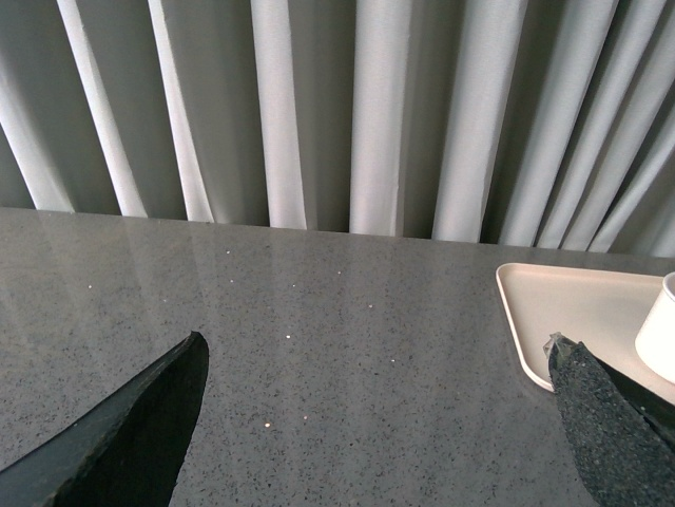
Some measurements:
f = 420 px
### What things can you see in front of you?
I can see a speckled surface, a hanging curtain, a shallow tray, a cup-like object partly in view, and my dark gripper fingers.

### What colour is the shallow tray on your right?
Pale beige or cream

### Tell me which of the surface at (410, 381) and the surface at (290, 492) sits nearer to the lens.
the surface at (290, 492)

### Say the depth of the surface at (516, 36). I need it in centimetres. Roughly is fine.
approximately 48 centimetres

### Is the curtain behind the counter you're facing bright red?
No, the curtain is light grey or white.

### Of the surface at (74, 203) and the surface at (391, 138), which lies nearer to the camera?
the surface at (391, 138)

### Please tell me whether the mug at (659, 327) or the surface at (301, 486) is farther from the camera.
the mug at (659, 327)

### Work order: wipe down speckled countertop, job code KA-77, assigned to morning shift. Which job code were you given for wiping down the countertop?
KA-77

